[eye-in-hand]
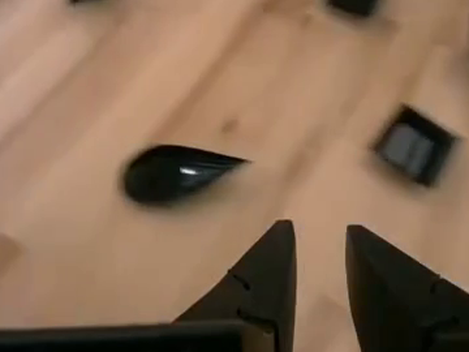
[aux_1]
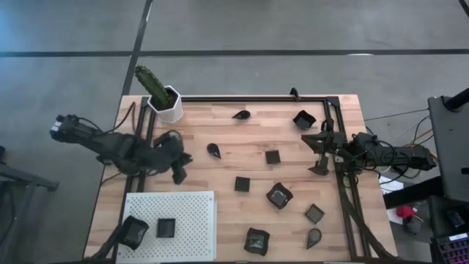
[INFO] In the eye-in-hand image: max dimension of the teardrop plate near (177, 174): 7.6 cm
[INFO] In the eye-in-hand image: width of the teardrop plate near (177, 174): 4.1 cm
